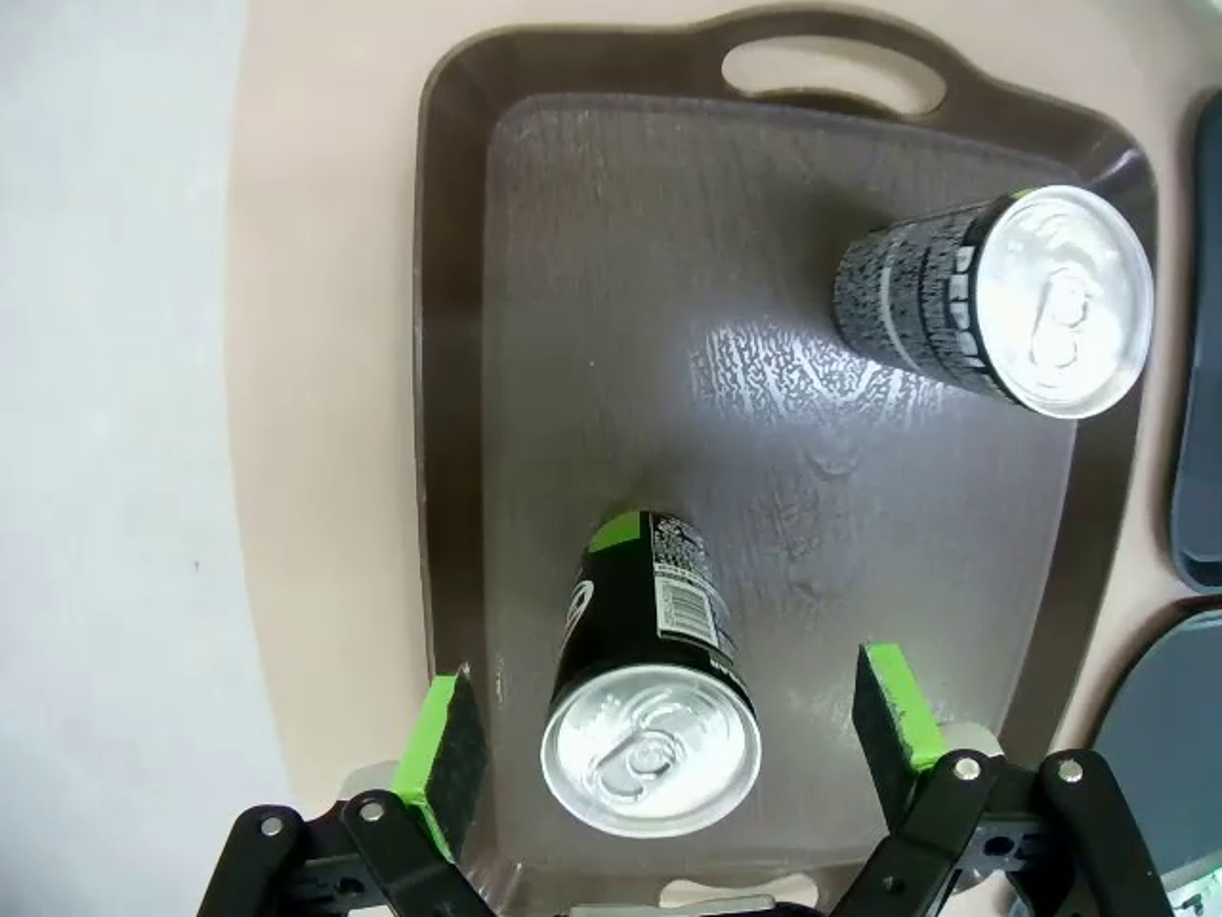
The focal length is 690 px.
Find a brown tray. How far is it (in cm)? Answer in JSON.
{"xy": [634, 234], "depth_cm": 23.5}
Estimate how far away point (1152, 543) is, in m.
0.268
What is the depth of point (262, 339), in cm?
24.7
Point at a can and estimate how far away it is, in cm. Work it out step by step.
Pixel: (652, 736)
Opposite edges: (558, 673), (737, 673)
Span in pixels = 737 − 558 = 179 px
True span ≈ 4.3 cm
Depth = focal length × true span / span in pixels = 690 × 4.3 / 179 = 16.6 cm
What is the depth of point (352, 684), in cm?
28.9
